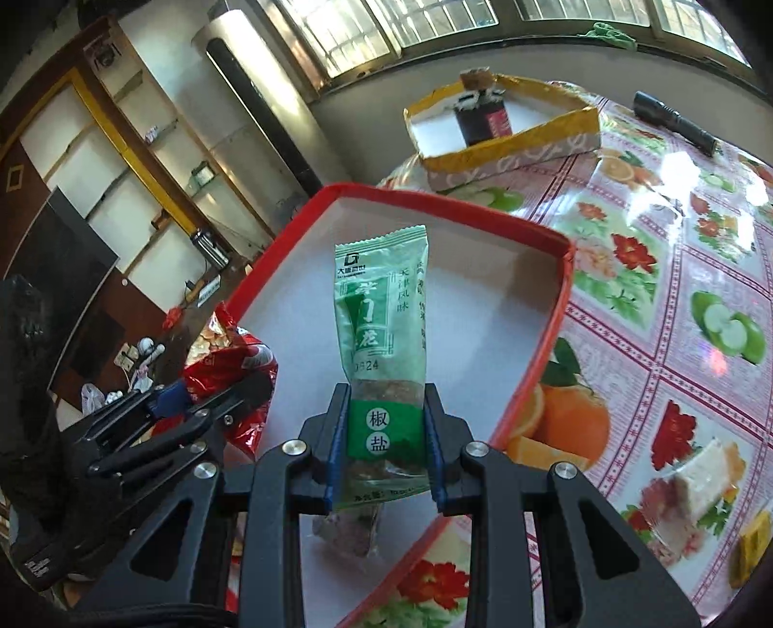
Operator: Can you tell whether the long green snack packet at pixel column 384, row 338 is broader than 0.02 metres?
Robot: yes
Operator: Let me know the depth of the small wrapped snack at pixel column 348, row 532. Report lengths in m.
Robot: 0.114 metres
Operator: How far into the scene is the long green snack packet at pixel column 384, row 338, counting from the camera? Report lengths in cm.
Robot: 11.3 centimetres
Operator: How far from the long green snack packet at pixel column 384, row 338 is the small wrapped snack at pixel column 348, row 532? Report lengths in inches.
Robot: 3.7 inches
